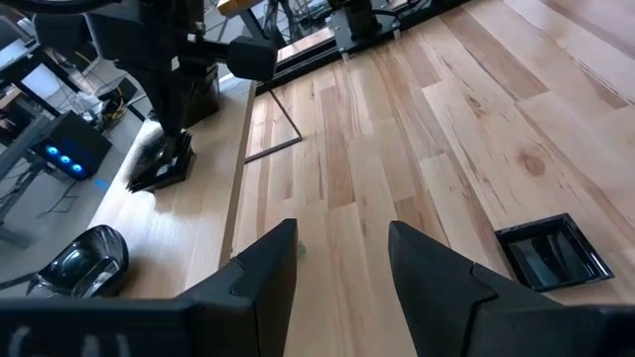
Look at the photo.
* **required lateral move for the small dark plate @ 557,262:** right
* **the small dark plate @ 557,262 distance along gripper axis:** 13.9 cm
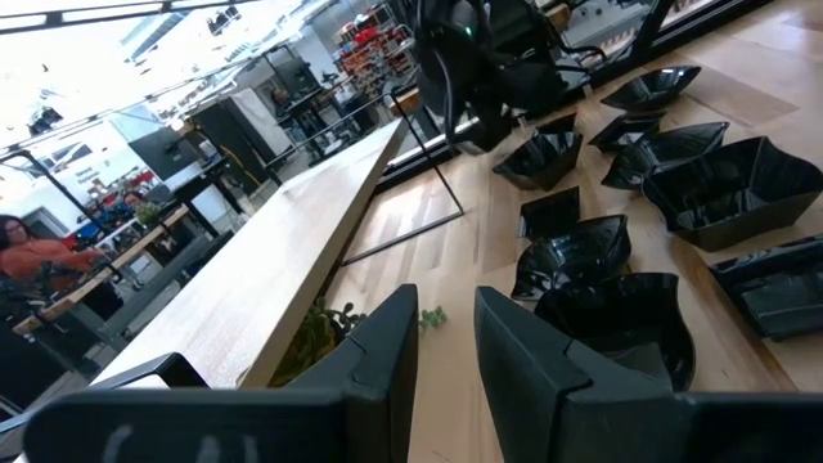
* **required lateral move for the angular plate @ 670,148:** right
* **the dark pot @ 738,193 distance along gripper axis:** 22.3 cm
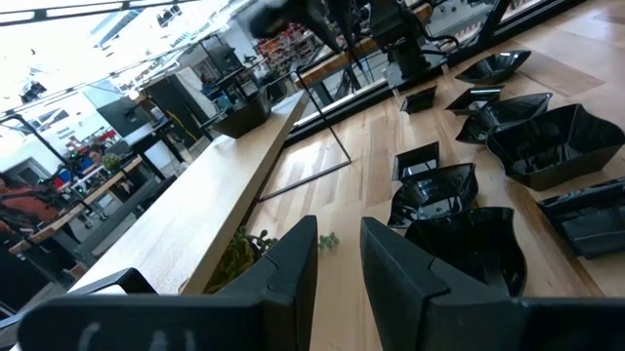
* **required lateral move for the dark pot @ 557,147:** right
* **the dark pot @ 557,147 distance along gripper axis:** 22.5 cm
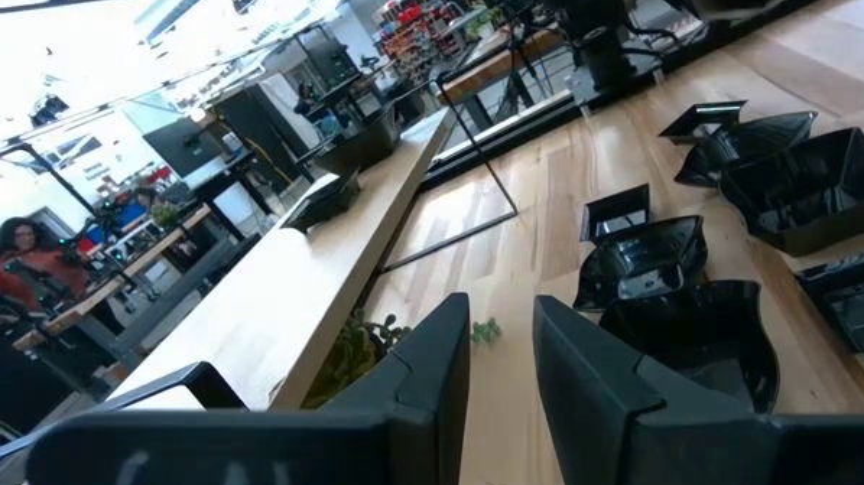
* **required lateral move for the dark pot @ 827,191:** right
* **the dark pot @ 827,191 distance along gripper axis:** 22.4 cm
